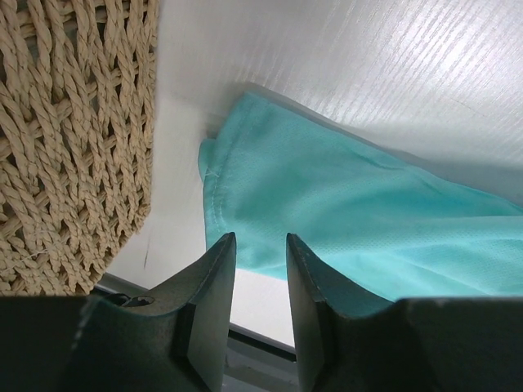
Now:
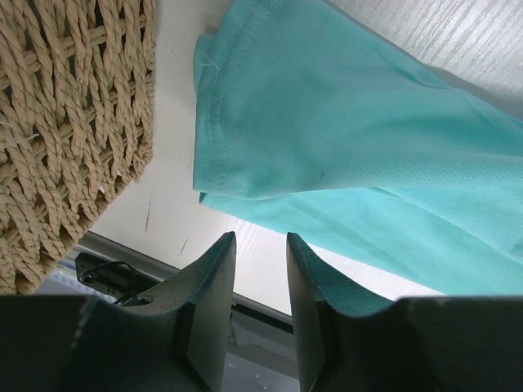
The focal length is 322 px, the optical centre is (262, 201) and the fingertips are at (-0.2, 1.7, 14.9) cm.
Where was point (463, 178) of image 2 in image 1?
[420, 241]
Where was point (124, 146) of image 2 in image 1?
[127, 210]
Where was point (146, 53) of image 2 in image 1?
[146, 138]
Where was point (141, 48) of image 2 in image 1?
[142, 137]
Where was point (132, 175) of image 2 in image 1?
[134, 229]
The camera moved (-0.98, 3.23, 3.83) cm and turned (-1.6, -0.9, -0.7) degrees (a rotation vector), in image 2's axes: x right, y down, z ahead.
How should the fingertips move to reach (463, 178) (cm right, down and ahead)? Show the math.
Match in image 1: (420, 241)
Lens distortion: small
With the camera's turn undone = (420, 241) rotated by (1.6, 0.9, 0.7) degrees = (425, 234)
Disparity in y = 234 − 178 = 56 px
Pixels from centre = 234 − 201 = 33 px
Depth = (focal length × move down − pixels from centre × move ahead) ÷ disparity = (322 × 3.23 − 33 × 3.83) ÷ 56 = (1040.06 − 126.39) ÷ 56 = 913.67 ÷ 56 = 16.3 cm
Right of the camera = (x − centre x) × depth ÷ focal length = (463 − 262) × 16.3 ÷ 322 = 10.2 cm
Down from the camera = (y − centre y) × depth ÷ focal length = (178 − 201) × 16.3 ÷ 322 = -1.2 cm
Offset = (right, down, depth) − fingertips = (10.2, -1.2, 16.3) − (-0.2, 1.7, 14.9) = (10.4, -2.9, 1.4) cm
If I closed now, would that point be between the fingertips? no
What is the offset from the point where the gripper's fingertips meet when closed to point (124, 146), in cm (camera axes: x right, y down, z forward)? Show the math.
Match in image 1: (127, 210)
Lens distortion: small
With the camera's turn undone = (127, 210) rotated by (1.6, 0.9, 0.7) degrees = (133, 199)
Disparity in y = 199 − 146 = 53 px
Pixels from centre = 199 − 201 = -2 px
Depth = (focal length × move down − pixels from centre × move ahead) ÷ disparity = (322 × 3.23 − (-2) × 3.83) ÷ 53 = (1040.06 − (-7.66)) ÷ 53 = 1047.72 ÷ 53 = 19.8 cm
Right of the camera = (x − centre x) × depth ÷ focal length = (124 − 262) × 19.8 ÷ 322 = -8.5 cm
Down from the camera = (y − centre y) × depth ÷ focal length = (146 − 201) × 19.8 ÷ 322 = -3.4 cm
Offset = (right, down, depth) − fingertips = (-8.5, -3.4, 19.8) − (-0.2, 1.7, 14.9) = (-8.3, -5.1, 4.9) cm
If I closed now, would that point be between the fingertips? no
